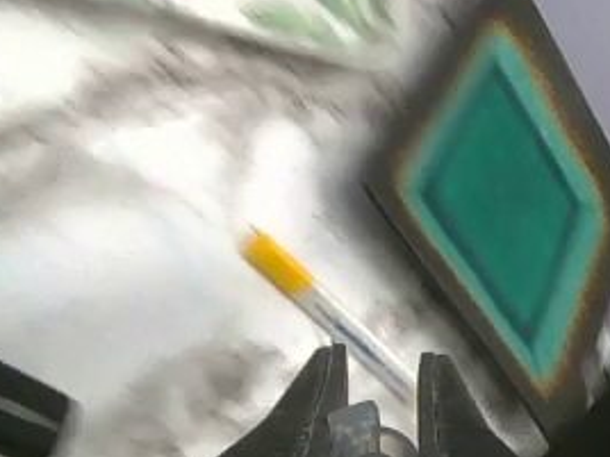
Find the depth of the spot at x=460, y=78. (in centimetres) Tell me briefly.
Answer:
The camera depth at the spot at x=460, y=78 is 48.0 centimeters.
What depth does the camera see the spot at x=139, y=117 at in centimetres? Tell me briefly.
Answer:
The spot at x=139, y=117 sits 34.6 centimeters from the camera.
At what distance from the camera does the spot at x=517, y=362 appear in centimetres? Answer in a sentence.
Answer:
In camera coordinates, the spot at x=517, y=362 has a depth of 46.9 centimeters.
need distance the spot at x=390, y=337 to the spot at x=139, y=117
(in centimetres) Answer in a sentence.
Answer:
Going straight from the spot at x=390, y=337 to the spot at x=139, y=117 covers 15.8 centimeters.
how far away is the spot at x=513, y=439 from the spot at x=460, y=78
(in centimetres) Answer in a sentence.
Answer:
In the real scene, the spot at x=460, y=78 and the spot at x=513, y=439 are separated by 20.1 centimeters, point to point.
